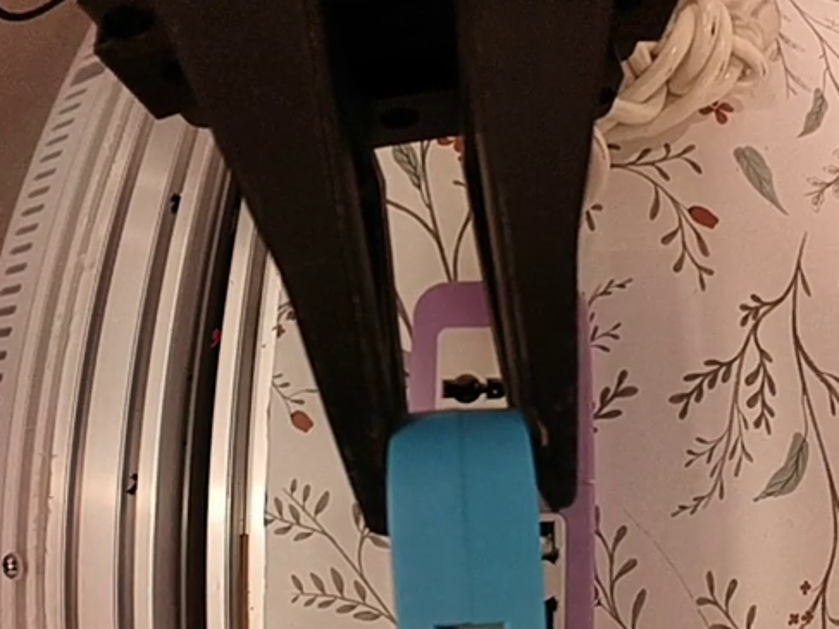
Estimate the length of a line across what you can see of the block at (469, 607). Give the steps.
True size ≈ 1.6 cm
Endpoints: (395, 612), (545, 602)
Size in the image = √((545 − 395)² + (612 − 602)²) = 150 px
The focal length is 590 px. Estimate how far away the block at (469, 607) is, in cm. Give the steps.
Distance from the camera = focal length × true size ÷ size in the image = 590 × 1.6 ÷ 150 = 6.3 cm
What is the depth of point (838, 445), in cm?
16.7
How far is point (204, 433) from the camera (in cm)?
21.0
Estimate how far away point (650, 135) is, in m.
0.199
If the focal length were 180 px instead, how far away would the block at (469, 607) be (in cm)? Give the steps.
Distance from the camera = focal length × true size ÷ size in the image = 180 × 1.6 ÷ 150 = 1.9 cm
